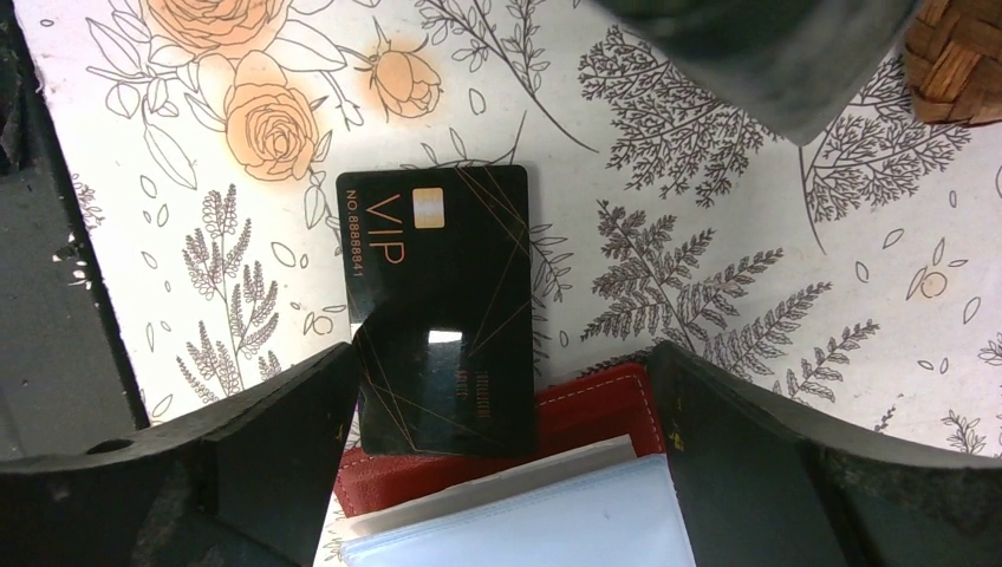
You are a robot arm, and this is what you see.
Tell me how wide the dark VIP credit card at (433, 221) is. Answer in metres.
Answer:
Around 0.053 m
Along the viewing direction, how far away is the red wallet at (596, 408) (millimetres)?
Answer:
Around 151 mm
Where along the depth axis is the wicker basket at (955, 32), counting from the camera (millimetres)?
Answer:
Around 115 mm
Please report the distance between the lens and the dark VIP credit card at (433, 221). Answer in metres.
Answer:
Around 0.144 m
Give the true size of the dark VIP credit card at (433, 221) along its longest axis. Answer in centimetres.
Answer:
Around 8.4 cm
